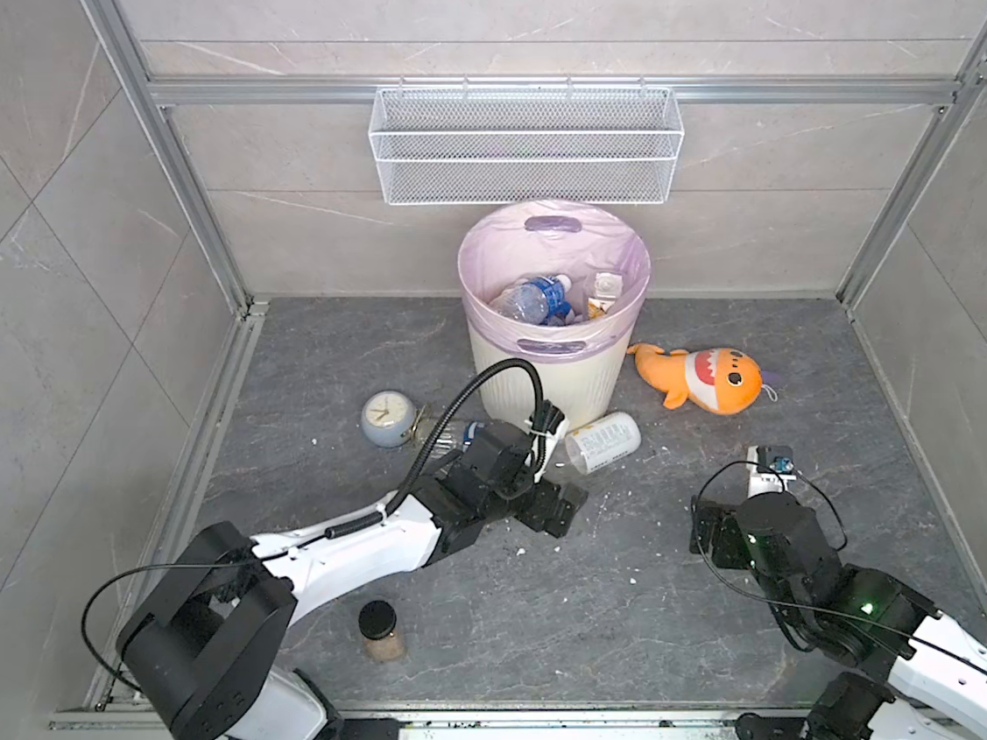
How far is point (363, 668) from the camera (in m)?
0.818
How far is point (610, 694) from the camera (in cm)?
79.7
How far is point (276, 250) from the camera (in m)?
1.172
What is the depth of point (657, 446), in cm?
102.6
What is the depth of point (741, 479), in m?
0.985
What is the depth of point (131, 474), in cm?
94.6
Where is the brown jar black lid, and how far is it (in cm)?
(383, 640), 75.1 cm
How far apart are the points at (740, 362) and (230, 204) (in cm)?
90.0
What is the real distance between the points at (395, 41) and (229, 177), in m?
0.384
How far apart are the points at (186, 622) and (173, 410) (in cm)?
67.9
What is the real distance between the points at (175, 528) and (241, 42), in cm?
71.2
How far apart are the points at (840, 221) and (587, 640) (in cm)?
83.4
